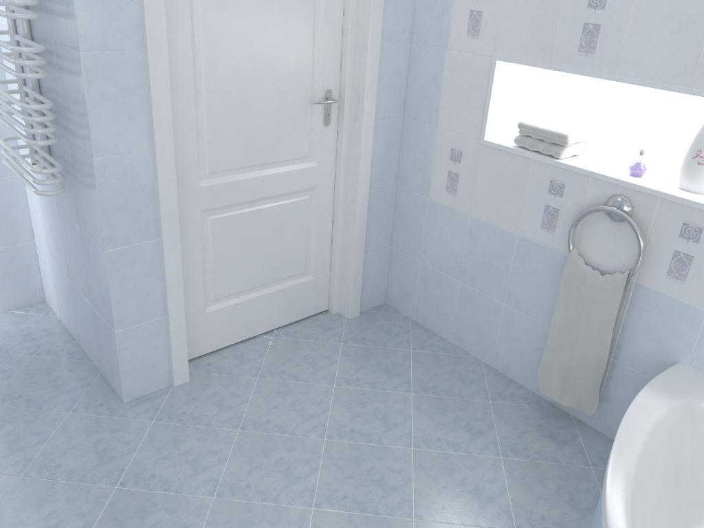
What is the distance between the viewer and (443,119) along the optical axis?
8.81 ft

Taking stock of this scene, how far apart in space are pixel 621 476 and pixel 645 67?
128 cm

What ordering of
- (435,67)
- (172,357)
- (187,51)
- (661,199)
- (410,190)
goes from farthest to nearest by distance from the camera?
(410,190) > (435,67) > (172,357) > (187,51) > (661,199)

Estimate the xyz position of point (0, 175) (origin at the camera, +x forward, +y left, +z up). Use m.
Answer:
(2.75, 1.58, 0.40)

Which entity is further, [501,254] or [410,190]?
[410,190]

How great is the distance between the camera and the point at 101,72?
1.91 metres

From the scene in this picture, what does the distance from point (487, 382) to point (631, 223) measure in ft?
3.19

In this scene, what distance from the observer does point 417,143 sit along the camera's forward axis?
2833mm

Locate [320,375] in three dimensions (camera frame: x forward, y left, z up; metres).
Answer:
(2.67, 0.14, -0.49)

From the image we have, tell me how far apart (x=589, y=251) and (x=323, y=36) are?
1.38 m

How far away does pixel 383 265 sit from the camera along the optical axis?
3168 mm

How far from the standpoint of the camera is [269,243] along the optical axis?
9.08 ft

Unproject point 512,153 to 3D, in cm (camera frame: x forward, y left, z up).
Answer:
(245, -65, 44)

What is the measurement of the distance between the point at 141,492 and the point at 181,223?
3.29ft

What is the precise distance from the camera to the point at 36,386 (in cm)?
249

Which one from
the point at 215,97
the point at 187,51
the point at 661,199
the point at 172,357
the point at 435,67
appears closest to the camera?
the point at 661,199

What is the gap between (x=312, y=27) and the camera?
249 centimetres

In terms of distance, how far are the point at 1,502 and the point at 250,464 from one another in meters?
0.80

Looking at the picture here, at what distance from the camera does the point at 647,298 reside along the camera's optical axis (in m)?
2.17

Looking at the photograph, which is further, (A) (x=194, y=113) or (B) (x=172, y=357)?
(B) (x=172, y=357)

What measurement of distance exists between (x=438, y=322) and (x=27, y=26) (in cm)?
212

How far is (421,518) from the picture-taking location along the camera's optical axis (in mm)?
2009

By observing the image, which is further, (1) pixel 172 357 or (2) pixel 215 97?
(1) pixel 172 357
